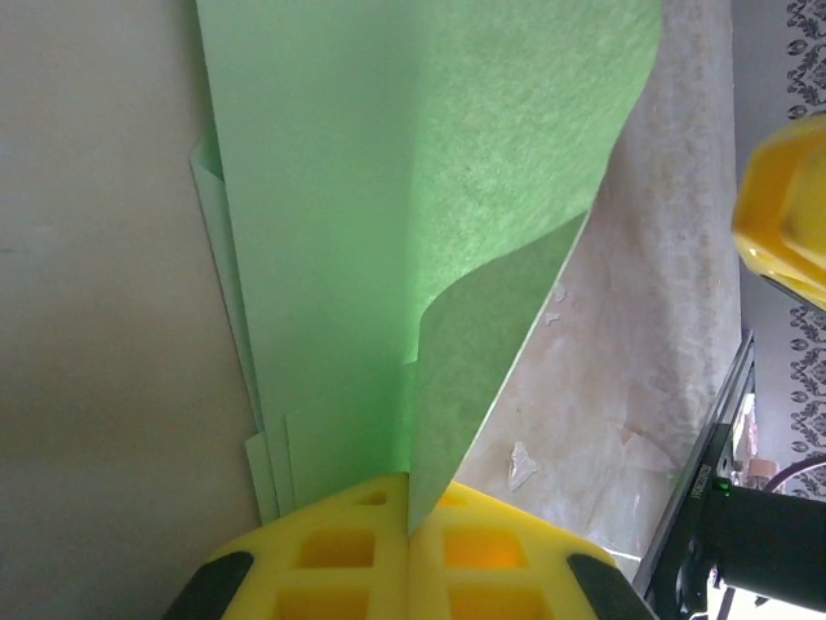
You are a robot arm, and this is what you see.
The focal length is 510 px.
Operator: Which direction along each gripper axis, and how far, to get the fingertips on the green sheet at [417, 147]?
a. right: 0.1 cm / down: 5.8 cm / forward: 3.3 cm
b. right: 0.1 cm / up: 5.8 cm / forward: 3.3 cm
Robot: b.
